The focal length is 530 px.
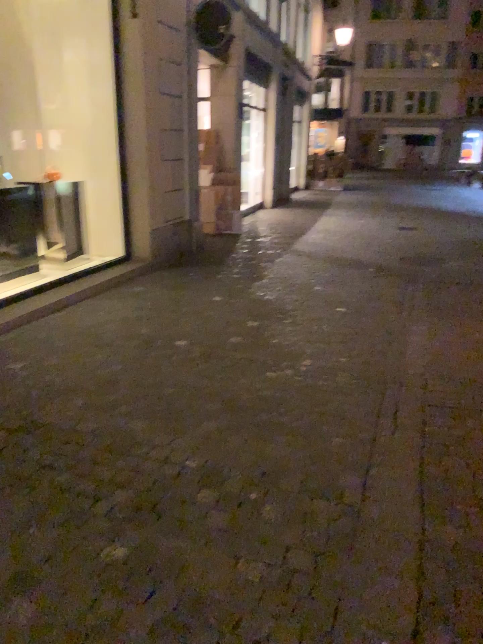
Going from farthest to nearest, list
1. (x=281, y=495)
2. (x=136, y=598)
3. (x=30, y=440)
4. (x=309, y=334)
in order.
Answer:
(x=309, y=334), (x=30, y=440), (x=281, y=495), (x=136, y=598)

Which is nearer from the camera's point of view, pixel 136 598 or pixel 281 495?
pixel 136 598

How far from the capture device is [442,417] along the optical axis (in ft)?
9.79

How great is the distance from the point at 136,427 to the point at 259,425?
646 millimetres

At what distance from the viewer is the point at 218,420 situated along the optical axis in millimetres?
2881

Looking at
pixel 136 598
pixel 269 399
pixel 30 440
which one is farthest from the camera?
pixel 269 399

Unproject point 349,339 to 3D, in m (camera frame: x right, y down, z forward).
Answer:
(0.85, 0.19, 4.15)

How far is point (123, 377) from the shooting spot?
334 centimetres

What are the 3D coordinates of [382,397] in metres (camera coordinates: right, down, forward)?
(0.86, 0.50, 3.22)

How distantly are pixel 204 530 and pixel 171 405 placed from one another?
41.7 inches

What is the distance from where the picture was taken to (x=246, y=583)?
1803mm

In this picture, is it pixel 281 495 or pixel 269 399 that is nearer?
pixel 281 495

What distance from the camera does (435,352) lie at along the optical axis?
4.00 m

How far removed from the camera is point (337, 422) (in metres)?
2.90

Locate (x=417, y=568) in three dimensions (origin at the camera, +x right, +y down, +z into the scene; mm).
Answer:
(627, 898, 1889)

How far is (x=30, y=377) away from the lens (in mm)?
3271

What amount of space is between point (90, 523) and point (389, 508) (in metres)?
1.21

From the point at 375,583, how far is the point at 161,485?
3.11ft

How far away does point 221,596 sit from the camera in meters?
1.75

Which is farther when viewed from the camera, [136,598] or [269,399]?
[269,399]

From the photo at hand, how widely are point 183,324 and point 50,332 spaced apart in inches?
40.3

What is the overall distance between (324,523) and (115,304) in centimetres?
316

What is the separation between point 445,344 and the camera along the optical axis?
4.16 m
